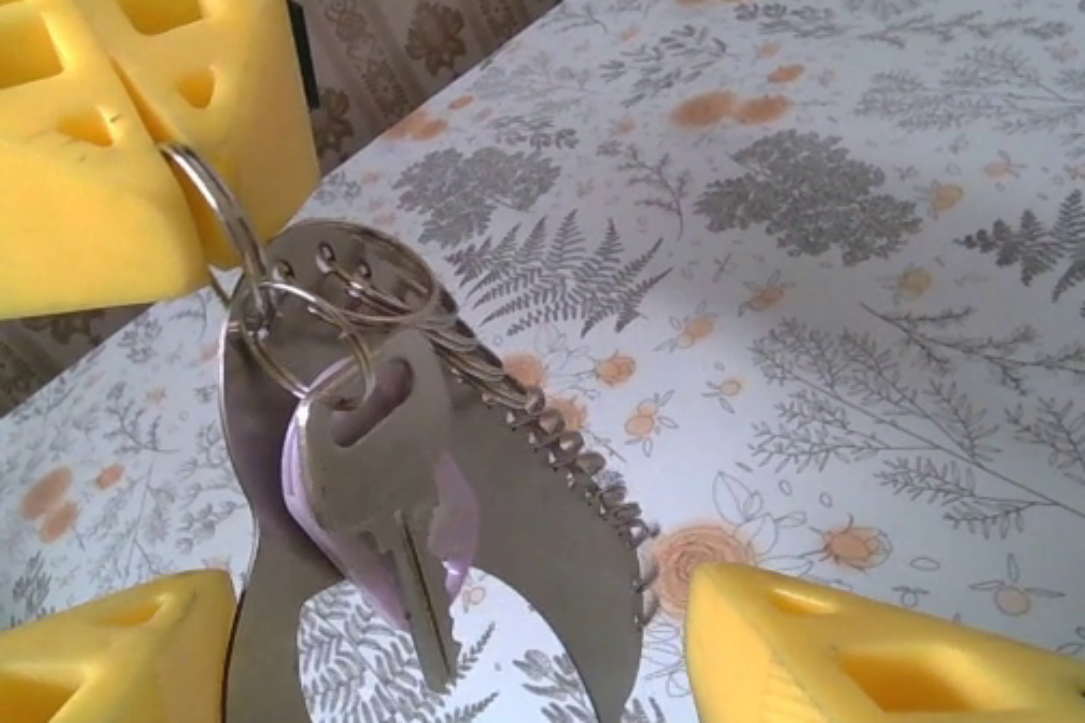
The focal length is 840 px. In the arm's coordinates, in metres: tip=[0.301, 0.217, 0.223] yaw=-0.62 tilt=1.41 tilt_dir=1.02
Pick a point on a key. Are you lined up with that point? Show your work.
Key: at (377, 491)
Spot straight below the gripper: below the image
Gap right in the image ~ -0.006 m
Gap up in the image ~ 0.010 m
Image right, in the arm's axes = (cos(yaw), sin(yaw)) = (cos(-0.62), sin(-0.62)) = (0.814, -0.581)
Image up, in the arm's axes = (-sin(yaw), cos(yaw)) = (0.581, 0.814)
Move = gap right * image right + gap up * image up = -0.006 * (0.814, -0.581) + 0.010 * (0.581, 0.814) = (0.001, 0.012) m
New position = tip + move = (0.301, 0.217) + (0.001, 0.012) = (0.302, 0.229) m
Length of the move = sqrt(0.001**2 + 0.012**2) = 0.012 m
Lined up (within 0.02 m)? 0.012 < 0.02, so yes
